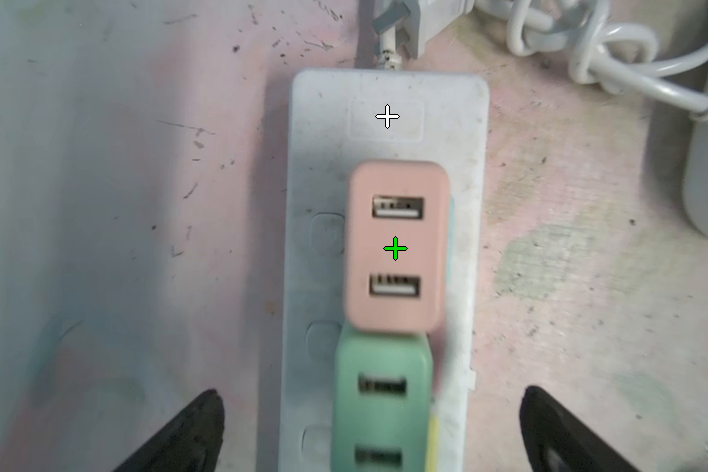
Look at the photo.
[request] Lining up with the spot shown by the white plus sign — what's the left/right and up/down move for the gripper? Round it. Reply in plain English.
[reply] Needs 0 inches to the right and 3 inches up to point at the spot shown by the white plus sign.
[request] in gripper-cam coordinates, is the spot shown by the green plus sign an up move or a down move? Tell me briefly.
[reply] Looks like up.
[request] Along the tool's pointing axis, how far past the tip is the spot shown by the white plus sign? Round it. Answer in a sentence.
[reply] That'd be 2 inches.
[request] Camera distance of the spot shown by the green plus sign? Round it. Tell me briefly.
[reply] Around 3 inches.
